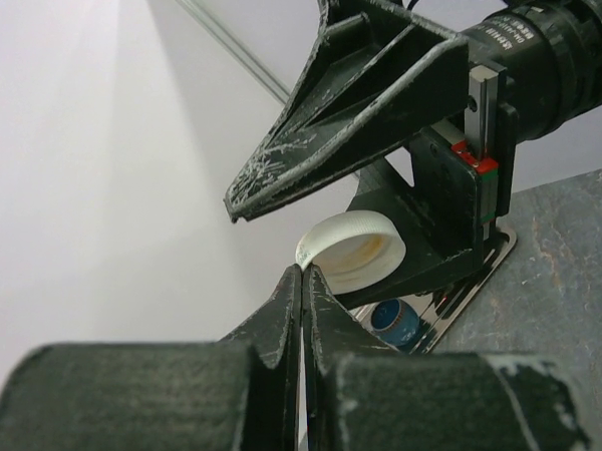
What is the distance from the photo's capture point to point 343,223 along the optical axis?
0.137 metres

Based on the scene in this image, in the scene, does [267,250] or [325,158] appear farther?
[267,250]

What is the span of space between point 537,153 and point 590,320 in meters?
0.357

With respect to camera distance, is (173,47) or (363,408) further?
(173,47)

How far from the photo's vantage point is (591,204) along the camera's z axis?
627 millimetres

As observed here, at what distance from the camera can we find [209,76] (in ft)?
2.871

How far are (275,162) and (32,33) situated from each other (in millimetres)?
816

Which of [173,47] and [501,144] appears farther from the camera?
[173,47]

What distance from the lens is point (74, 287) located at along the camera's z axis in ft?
2.178

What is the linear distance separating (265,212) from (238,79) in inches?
34.18

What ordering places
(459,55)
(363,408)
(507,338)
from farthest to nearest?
(507,338) > (459,55) > (363,408)

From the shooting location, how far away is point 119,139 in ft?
2.460

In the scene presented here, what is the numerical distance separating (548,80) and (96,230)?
2.348ft

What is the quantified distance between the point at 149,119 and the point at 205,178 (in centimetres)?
15.7

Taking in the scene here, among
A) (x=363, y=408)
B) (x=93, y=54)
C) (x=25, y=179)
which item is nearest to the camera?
(x=363, y=408)

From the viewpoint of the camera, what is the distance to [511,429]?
0.030m

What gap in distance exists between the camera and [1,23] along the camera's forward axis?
2.242 ft

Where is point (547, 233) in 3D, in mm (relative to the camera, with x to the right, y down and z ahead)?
(420, 13, 657)

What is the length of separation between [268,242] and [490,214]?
72.9cm

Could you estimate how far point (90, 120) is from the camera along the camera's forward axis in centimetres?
72.9

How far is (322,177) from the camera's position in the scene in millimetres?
121

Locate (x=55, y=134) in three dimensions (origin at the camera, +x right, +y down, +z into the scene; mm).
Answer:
(-431, -160, 693)

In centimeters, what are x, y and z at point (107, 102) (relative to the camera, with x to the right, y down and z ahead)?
(-36.8, -23.5, 75.2)
